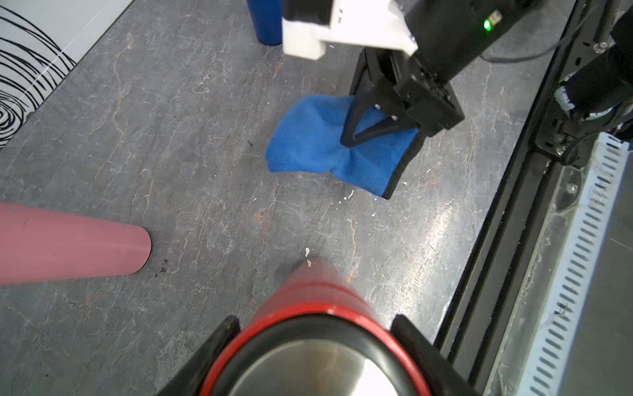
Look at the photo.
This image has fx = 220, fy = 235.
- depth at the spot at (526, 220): 31.0cm
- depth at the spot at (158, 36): 40.1cm
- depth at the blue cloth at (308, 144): 21.4cm
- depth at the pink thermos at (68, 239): 21.4cm
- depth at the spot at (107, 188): 33.9cm
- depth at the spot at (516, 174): 32.0cm
